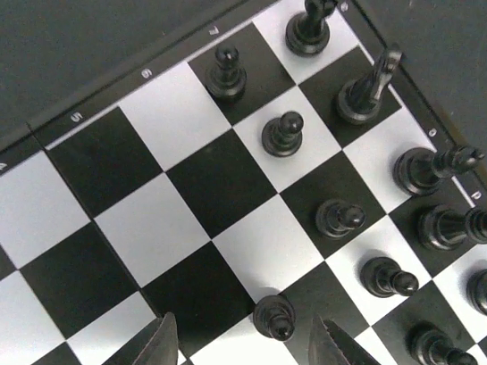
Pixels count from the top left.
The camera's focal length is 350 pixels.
I'm curious how wide the black pawn seen at column 382, row 277 is.

0.5 in

Camera-to-black pawn seen at column 382, row 277 range?

5.0 in

Distance from the black pawn seen at column 382, row 277 to the board seen at column 145, row 205?

3.6 in

